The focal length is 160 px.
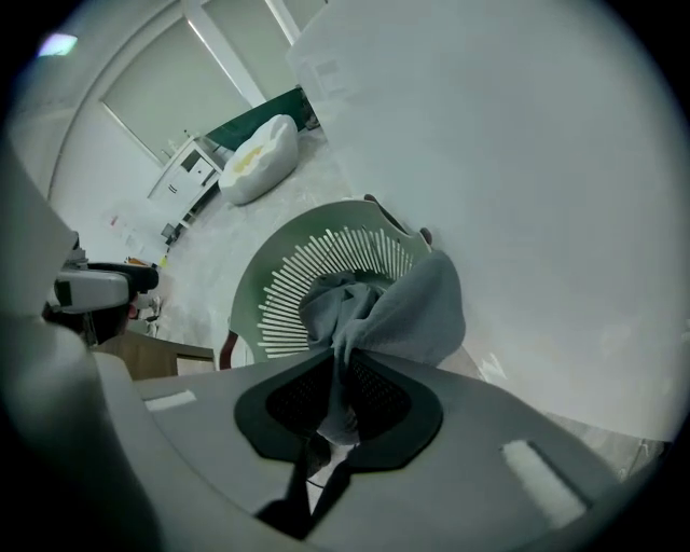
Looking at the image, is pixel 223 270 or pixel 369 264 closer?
pixel 369 264

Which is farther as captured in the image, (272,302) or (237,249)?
(237,249)

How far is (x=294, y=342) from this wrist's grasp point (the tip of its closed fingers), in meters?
0.299

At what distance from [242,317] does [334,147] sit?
43.2 cm

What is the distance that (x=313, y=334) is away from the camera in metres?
0.382

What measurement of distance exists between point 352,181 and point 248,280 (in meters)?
0.349

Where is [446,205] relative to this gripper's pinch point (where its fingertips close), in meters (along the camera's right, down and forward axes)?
(0.108, -0.118, 0.036)

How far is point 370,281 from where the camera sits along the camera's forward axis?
18.38 inches

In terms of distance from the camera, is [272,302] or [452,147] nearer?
[452,147]

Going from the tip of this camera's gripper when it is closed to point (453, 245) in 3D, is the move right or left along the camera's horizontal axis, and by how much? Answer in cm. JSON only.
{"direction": "right", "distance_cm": 13.4}

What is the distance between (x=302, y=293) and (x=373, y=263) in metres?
0.207

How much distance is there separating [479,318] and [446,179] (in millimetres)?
210

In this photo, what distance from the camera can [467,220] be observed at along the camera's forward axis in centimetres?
12.9

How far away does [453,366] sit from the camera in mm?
347

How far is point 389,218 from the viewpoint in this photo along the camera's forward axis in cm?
27.2

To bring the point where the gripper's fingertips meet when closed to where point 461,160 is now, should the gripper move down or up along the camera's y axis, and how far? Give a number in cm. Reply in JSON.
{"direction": "up", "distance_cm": 13.5}

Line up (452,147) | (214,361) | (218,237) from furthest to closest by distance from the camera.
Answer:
(218,237), (214,361), (452,147)

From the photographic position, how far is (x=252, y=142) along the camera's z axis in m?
1.179

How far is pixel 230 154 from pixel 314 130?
1307 millimetres

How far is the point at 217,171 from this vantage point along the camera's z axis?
5.113 feet

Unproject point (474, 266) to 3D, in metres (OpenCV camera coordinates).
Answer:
(0.144, -0.004, 0.156)

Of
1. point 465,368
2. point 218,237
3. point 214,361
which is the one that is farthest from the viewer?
point 218,237

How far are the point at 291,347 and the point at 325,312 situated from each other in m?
0.114

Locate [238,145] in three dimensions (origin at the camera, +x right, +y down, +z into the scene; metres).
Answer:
(-1.279, -1.487, 1.443)

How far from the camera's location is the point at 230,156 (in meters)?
1.731

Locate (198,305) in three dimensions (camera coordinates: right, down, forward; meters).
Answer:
(-0.957, 0.231, 0.833)

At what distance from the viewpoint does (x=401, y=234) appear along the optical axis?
0.264 m
